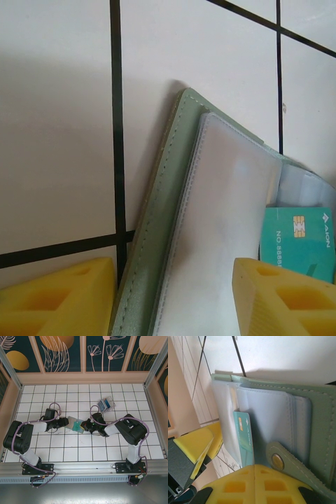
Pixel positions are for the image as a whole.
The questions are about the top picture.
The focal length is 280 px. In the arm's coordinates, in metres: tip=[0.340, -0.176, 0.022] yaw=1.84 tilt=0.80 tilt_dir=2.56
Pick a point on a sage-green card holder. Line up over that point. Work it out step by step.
Sage-green card holder: pixel (170, 210)
Spot straight below the gripper: (165, 266)
Gap right in the image ≈ 0.005 m
Gap up in the image ≈ 0.019 m
Image right, in the arm's axes = (cos(yaw), sin(yaw)) = (cos(1.84), sin(1.84)) = (-0.266, 0.964)
Image up, in the arm's axes = (-sin(yaw), cos(yaw)) = (-0.964, -0.266)
Move = gap right × image right + gap up × image up = 0.005 × (-0.266, 0.964) + 0.019 × (-0.964, -0.266) = (-0.020, 0.000) m
New position = tip + move = (0.340, -0.176) + (-0.020, 0.000) = (0.320, -0.176) m
Distance to move = √((-0.020)² + 0.000²) = 0.02000 m
Lined up already (within 0.02 m)? 0.02000 ≥ 0.02, so no
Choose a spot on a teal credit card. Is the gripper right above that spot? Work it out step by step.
Teal credit card: pixel (297, 242)
Spot straight below the gripper: (165, 266)
Gap right in the image ≈ 0.078 m
Gap up in the image ≈ -0.001 m
Image right, in the arm's axes = (cos(yaw), sin(yaw)) = (cos(1.84), sin(1.84)) = (-0.266, 0.964)
Image up, in the arm's axes = (-sin(yaw), cos(yaw)) = (-0.964, -0.266)
Move = gap right × image right + gap up × image up = 0.078 × (-0.266, 0.964) + (-0.001) × (-0.964, -0.266) = (-0.020, 0.075) m
New position = tip + move = (0.340, -0.176) + (-0.020, 0.075) = (0.320, -0.101) m
Distance to move = √((-0.020)² + 0.075²) = 0.078 m
Lined up (within 0.02 m)? 0.078 ≥ 0.02, so no
